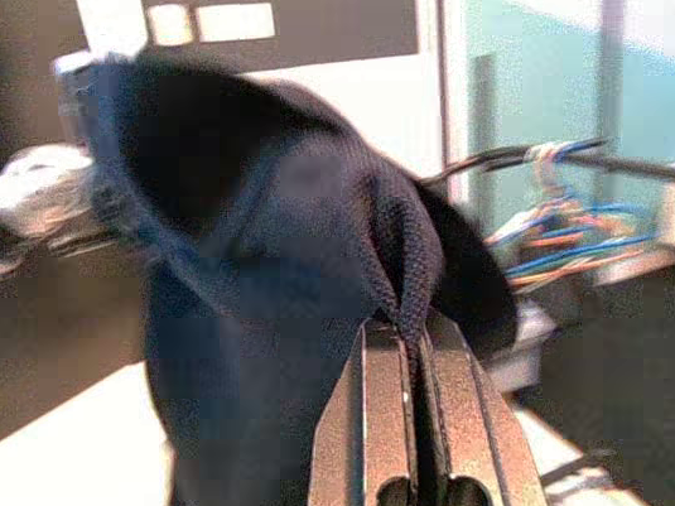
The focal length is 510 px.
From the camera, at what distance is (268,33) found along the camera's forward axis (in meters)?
1.145

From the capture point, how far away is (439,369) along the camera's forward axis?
8.0 centimetres

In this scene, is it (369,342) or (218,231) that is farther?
(218,231)

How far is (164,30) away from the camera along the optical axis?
1072mm

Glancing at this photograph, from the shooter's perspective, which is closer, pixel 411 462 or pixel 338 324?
pixel 411 462

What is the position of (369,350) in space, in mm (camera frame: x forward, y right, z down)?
(83, 5, 16)

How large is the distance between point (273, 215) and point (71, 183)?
27.8 centimetres

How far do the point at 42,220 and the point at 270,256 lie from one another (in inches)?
11.34

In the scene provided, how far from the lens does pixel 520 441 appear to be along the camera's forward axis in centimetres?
7.0

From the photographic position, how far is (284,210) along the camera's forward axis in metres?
0.119

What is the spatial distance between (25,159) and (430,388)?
37.3 centimetres

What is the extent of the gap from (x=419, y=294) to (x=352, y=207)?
2.4 centimetres

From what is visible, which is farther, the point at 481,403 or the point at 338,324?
the point at 338,324

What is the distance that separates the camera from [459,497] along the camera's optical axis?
0.066 m

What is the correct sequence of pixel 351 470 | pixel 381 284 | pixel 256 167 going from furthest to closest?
pixel 256 167, pixel 381 284, pixel 351 470

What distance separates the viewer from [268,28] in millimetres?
1140

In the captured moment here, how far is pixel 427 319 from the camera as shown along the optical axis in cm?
9.0

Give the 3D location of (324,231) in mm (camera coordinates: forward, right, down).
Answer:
(108, -3, -5)

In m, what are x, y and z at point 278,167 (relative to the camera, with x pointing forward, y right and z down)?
(0.127, -0.015, -0.021)

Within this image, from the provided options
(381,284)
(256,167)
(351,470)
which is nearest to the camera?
(351,470)

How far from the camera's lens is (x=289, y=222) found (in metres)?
0.117

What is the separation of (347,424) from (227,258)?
7.2 cm

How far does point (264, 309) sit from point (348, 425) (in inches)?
2.33
